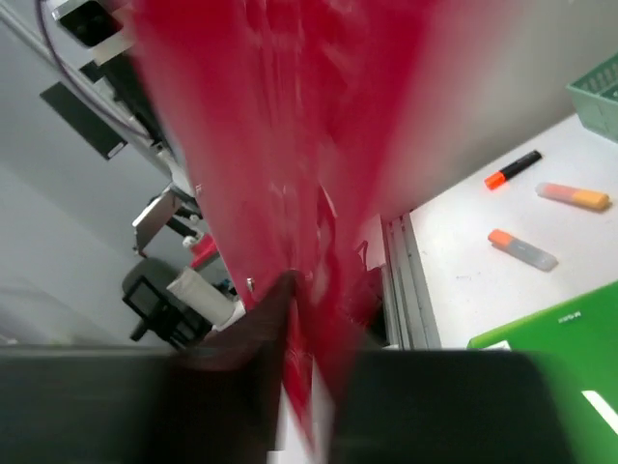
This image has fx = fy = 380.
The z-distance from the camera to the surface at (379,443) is 0.03 meters.
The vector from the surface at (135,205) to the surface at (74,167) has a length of 0.44 meters.
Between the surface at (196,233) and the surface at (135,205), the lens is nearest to the surface at (196,233).
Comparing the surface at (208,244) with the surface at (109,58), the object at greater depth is the surface at (208,244).
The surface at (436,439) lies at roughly 0.03 meters from the camera.
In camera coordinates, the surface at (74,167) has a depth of 2.45 meters.
